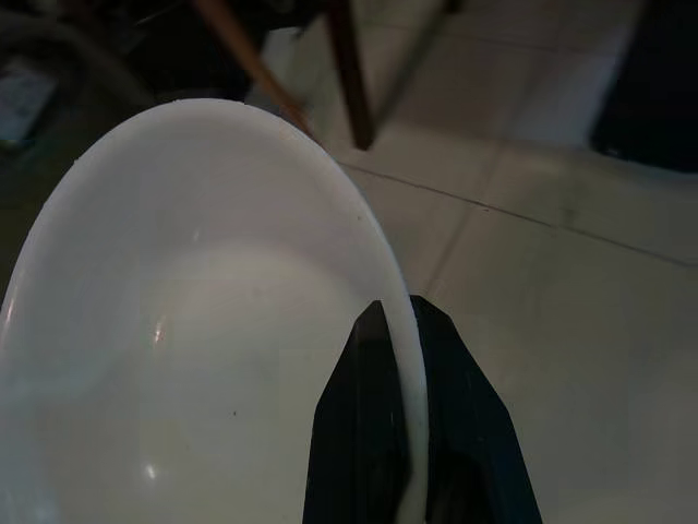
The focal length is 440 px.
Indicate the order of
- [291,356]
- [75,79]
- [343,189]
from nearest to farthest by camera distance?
1. [343,189]
2. [291,356]
3. [75,79]

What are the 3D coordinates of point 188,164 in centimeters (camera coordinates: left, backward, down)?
(4.4, -11.8, -2.4)

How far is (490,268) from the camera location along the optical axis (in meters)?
0.797

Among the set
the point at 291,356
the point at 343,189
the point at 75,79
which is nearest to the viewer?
the point at 343,189

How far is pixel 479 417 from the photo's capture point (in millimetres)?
66

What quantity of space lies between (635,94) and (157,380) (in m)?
0.989

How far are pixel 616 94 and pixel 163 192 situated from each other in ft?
3.221

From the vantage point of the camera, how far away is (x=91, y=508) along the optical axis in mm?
132

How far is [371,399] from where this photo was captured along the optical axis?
6.8cm

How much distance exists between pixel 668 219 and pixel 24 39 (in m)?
1.194

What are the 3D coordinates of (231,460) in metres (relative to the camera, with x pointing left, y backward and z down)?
(0.033, -0.122, 0.057)

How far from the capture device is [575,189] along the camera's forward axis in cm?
84.6

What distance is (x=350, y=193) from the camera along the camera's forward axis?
82mm

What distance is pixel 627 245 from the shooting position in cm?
78.6

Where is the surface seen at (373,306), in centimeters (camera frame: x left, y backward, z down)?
(-0.4, -8.2, 1.0)

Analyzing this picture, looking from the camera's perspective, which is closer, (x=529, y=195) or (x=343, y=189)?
(x=343, y=189)

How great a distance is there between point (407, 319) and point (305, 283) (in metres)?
0.049

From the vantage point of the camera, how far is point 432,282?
0.801 m

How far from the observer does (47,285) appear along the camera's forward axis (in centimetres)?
13.4

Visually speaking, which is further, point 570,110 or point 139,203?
point 570,110

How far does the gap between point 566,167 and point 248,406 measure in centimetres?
90.1

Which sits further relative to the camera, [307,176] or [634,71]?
[634,71]

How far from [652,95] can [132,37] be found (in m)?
0.959
